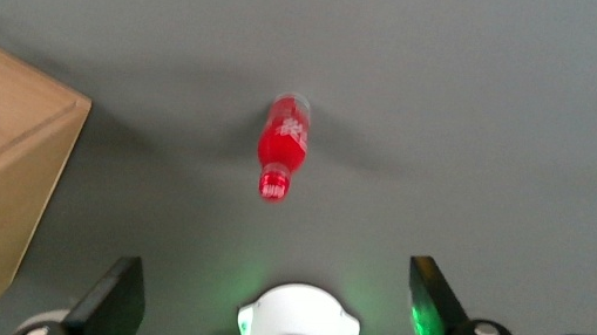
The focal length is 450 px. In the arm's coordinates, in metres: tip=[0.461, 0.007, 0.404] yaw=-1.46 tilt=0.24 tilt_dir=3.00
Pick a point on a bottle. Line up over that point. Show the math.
Bottle: at (283, 145)
Where the gripper would land: (312, 32)
Gap right in the picture ≈ -0.027 m
Gap up in the picture ≈ -0.091 m
Picture right, in the arm's axes = (cos(yaw), sin(yaw)) = (cos(-1.46), sin(-1.46)) = (0.111, -0.994)
Picture up, in the arm's axes = (-sin(yaw), cos(yaw)) = (0.994, 0.111)
Move = gap right × picture right + gap up × picture up = -0.027 × (0.111, -0.994) + (-0.091) × (0.994, 0.111) = (-0.093, 0.017) m
Target = tip + move = (0.461, 0.007) + (-0.093, 0.017) = (0.368, 0.024) m
Length of the move = √((-0.093)² + 0.017²) = 0.095 m
Lined up before the move (within 0.02 m)? 0.095 ≥ 0.02, so no
